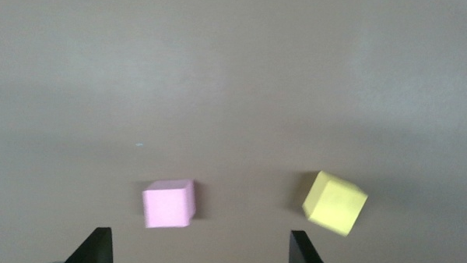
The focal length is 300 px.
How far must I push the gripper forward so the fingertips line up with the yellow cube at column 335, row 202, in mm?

around 260 mm

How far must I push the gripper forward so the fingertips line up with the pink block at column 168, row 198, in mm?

around 289 mm

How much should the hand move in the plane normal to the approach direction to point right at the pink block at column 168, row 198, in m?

0.069 m to the left, then 0.065 m down

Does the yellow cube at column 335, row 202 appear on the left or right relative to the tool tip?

right

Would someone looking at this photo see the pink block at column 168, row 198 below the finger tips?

no

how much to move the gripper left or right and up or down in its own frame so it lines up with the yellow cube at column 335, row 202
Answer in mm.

173 mm to the right, then 62 mm down

